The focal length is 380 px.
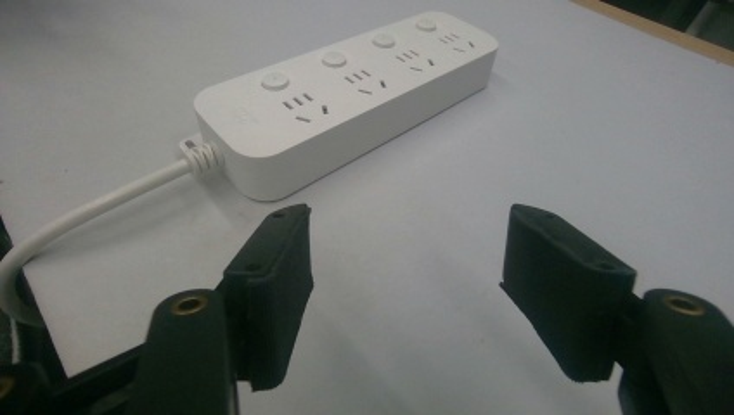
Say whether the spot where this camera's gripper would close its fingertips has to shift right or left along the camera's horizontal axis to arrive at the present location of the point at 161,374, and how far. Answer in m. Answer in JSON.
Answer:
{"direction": "left", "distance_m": 0.037}

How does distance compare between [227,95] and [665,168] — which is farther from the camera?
[665,168]

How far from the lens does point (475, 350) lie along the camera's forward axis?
154mm

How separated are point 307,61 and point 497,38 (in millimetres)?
198

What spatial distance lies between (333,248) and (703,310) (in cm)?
13.8

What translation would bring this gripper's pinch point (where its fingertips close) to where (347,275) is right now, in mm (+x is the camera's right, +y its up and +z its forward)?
(-18, -25, 59)

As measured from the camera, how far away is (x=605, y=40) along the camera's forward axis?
0.352m

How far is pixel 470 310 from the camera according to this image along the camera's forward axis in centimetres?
16.5

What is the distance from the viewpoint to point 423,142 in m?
0.235

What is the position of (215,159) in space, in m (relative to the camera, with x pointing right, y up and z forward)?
(-0.075, 0.023, 0.186)

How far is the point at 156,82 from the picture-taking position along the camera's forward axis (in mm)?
256

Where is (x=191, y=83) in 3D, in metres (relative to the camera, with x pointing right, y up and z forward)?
(-0.120, 0.085, 0.258)

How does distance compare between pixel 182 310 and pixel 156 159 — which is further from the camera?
pixel 156 159

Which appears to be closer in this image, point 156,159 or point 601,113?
point 156,159

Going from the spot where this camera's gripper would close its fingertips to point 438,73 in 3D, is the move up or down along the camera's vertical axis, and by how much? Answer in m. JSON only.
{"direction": "up", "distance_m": 0.088}

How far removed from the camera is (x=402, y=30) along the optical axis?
10.32 inches

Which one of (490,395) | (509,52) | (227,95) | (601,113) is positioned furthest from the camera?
(509,52)

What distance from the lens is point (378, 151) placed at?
0.745 ft

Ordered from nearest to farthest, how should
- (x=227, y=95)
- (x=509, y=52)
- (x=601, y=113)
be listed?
(x=227, y=95), (x=601, y=113), (x=509, y=52)

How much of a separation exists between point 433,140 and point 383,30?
0.090 meters

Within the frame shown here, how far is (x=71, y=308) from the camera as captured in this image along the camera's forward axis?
15.1cm

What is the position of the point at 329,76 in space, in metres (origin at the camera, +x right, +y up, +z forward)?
(-0.021, 0.076, 0.218)

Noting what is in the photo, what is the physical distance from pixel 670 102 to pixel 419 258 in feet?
0.856

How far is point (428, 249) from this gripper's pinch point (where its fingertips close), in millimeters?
76

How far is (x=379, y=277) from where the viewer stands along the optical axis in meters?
0.172

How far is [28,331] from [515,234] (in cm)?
18.0

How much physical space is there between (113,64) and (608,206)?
33.8 cm
